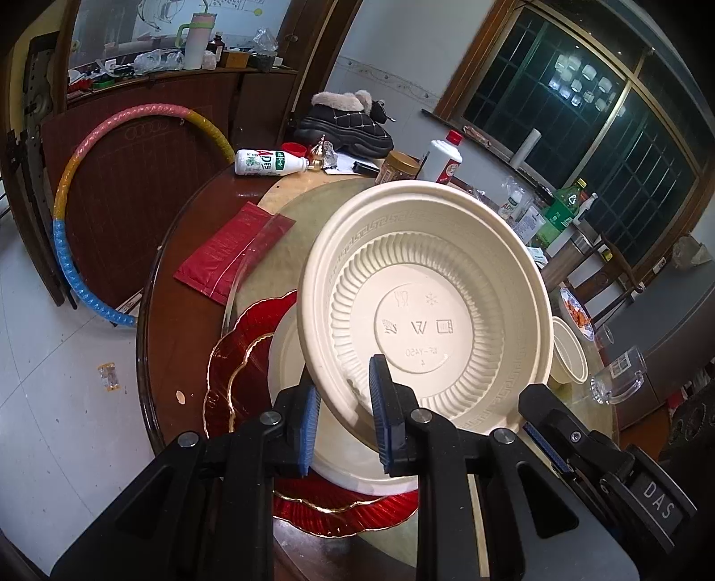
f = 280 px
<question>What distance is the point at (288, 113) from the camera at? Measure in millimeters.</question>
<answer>Somewhere near 1346mm.</answer>
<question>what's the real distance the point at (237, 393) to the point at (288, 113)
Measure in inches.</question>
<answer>approx 64.5in</answer>
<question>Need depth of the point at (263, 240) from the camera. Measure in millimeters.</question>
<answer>346mm or so.</answer>
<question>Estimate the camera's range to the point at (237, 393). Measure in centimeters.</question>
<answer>It's 18.0cm away.</answer>
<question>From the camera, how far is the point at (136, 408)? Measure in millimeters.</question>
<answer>Looks like 713mm.</answer>
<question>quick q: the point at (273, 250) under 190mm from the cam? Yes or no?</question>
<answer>no</answer>
